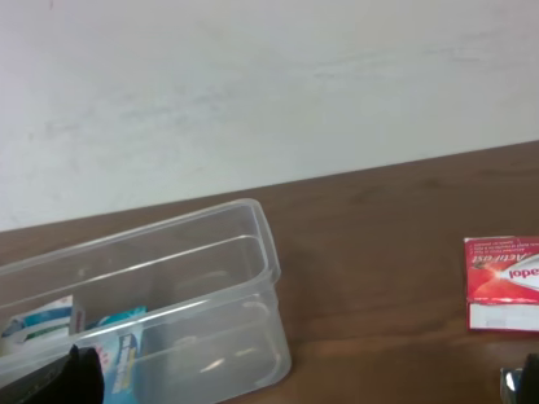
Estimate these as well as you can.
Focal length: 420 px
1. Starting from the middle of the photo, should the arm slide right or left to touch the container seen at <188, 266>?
left
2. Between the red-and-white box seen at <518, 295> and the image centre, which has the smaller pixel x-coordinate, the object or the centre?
the centre
